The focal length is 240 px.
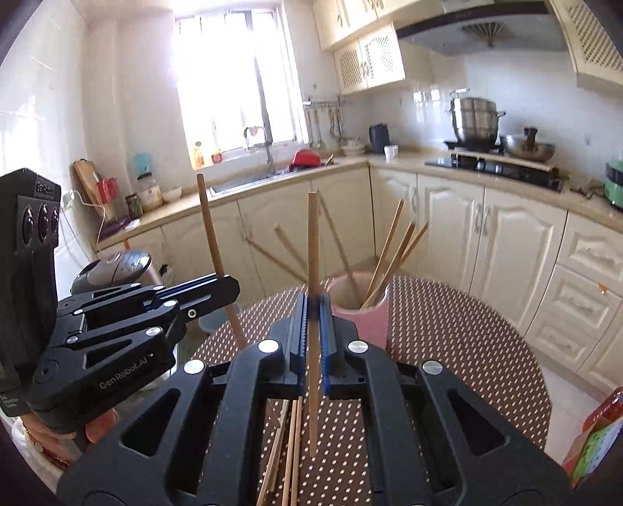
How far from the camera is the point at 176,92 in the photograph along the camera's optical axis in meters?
1.248

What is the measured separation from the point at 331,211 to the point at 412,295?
1.085 metres

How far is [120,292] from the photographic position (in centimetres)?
12.0

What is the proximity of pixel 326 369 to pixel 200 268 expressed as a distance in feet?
4.228

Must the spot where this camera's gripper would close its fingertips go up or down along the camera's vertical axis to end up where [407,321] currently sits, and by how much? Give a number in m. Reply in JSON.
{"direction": "down", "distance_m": 0.101}

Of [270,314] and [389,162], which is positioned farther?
[389,162]

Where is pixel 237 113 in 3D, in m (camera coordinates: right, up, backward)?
(-0.584, 0.987, -1.616)

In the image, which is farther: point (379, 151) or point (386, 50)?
point (379, 151)

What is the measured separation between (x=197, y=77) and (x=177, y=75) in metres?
0.192

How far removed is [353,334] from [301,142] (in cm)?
197.3

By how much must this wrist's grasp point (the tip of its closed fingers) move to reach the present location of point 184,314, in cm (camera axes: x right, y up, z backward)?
(-6.8, -0.3, 2.1)

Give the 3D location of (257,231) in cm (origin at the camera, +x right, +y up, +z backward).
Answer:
(-30.1, 4.5, -128.5)

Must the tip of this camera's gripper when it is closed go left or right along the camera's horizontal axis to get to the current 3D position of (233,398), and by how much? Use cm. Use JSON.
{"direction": "left", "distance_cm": 2.2}

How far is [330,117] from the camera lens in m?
1.855

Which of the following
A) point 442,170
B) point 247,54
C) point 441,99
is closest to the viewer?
point 442,170

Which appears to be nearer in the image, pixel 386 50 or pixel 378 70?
pixel 386 50

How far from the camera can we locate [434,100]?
4.532 ft

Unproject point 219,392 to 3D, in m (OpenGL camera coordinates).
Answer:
(-0.031, -0.050, -0.062)

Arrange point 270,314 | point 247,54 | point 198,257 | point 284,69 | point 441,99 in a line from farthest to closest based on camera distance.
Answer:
point 284,69
point 247,54
point 441,99
point 198,257
point 270,314

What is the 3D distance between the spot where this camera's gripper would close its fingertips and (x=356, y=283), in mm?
207

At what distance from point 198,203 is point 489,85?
184.8 centimetres

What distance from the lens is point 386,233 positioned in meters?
1.576

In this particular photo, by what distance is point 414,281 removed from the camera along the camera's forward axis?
1.495 feet

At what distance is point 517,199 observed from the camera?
2.247 ft

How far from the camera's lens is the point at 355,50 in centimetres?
143.4

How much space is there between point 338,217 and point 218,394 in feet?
4.824

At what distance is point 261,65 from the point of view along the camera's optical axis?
5.134 ft
